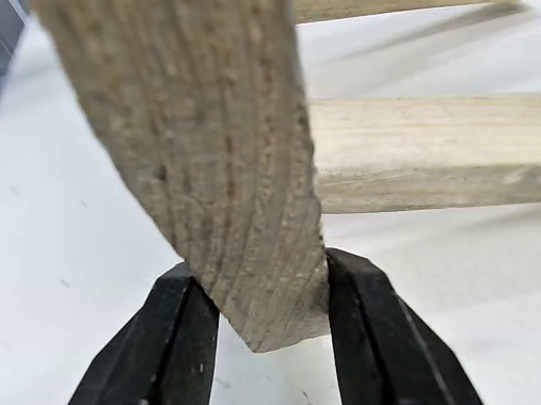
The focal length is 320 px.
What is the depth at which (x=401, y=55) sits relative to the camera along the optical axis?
232 mm

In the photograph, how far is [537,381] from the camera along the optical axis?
9.4cm

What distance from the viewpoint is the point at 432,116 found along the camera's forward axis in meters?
0.121

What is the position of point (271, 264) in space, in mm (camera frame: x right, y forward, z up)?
(0, 68, -13)

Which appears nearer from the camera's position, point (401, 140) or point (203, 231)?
point (203, 231)

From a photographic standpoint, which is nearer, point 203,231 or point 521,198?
point 203,231

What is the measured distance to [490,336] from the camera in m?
0.105

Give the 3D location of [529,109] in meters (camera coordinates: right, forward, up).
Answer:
(0.093, 0.120, 0.033)

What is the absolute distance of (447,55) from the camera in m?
0.221

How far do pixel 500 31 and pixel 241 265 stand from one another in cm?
26.1

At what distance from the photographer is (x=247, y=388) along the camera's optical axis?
0.103 m

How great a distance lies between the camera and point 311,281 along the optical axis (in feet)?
0.242

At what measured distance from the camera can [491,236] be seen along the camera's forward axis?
12.7 cm

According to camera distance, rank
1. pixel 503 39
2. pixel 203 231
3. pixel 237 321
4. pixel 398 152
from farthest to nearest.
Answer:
pixel 503 39 → pixel 398 152 → pixel 237 321 → pixel 203 231

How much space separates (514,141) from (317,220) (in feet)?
0.287

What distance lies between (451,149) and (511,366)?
0.239 ft
